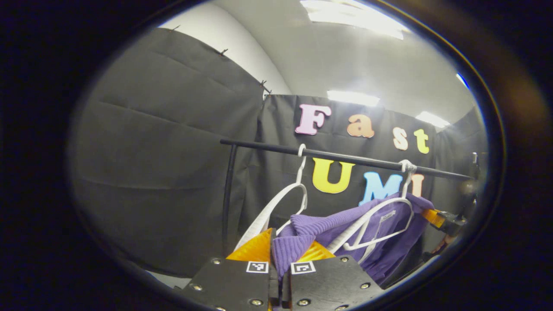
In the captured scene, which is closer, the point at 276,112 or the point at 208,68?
the point at 208,68

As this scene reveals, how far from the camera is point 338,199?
0.904m

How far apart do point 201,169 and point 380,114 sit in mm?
1560

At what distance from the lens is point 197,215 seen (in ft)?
2.257

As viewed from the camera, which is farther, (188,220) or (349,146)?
(349,146)

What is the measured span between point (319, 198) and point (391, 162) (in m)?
0.789

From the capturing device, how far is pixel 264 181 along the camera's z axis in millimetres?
1026

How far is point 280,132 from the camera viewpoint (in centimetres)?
113.6

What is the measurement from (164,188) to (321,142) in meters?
1.135

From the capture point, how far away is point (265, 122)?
1.151 metres

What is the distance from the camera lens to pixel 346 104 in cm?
109.1

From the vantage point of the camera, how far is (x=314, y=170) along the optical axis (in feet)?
3.343

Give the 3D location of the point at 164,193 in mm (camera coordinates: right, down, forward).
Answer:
(-591, 220, 522)

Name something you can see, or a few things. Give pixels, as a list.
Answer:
- purple sweater (328, 224)

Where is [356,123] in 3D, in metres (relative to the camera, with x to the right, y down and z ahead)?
(0.698, -0.333, 1.022)

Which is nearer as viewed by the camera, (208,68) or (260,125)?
(208,68)

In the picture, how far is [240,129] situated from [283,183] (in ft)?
1.893

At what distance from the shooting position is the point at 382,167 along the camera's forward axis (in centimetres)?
24.0
